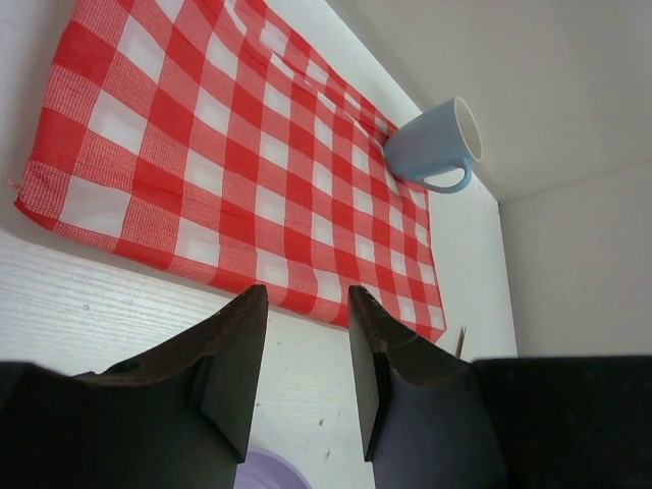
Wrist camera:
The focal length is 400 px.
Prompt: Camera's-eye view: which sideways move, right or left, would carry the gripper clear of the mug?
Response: left

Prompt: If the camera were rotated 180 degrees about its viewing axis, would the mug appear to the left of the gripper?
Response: yes

